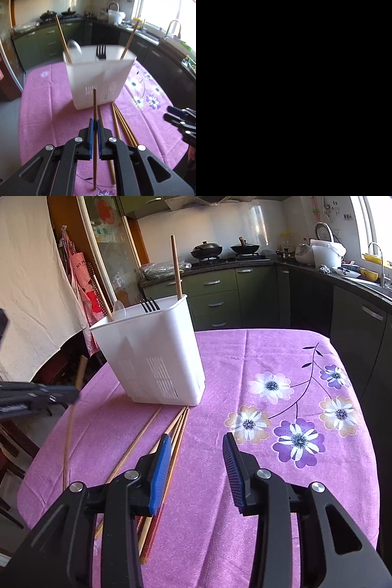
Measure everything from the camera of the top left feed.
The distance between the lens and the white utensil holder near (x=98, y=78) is 7.1 inches.
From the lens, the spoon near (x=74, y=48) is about 6.6 inches away.
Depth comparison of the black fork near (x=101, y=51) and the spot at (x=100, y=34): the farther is the spot at (x=100, y=34).
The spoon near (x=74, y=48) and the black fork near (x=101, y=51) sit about 2.4 inches from each other.
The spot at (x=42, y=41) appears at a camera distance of 44.0 inches.
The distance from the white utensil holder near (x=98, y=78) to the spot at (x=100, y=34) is 51.4 inches.
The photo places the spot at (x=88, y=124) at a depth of 9.4 inches.
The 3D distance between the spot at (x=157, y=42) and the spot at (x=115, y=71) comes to 36.1 inches.
